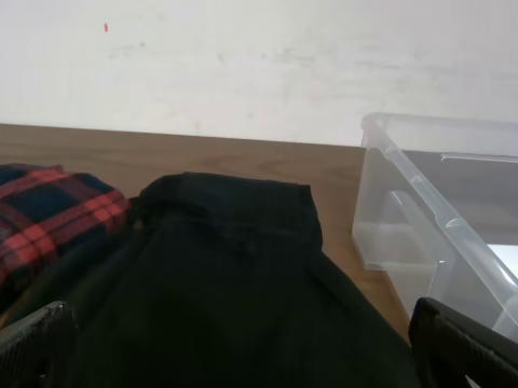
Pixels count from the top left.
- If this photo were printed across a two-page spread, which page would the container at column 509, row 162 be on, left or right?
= right
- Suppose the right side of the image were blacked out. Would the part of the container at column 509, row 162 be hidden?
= yes
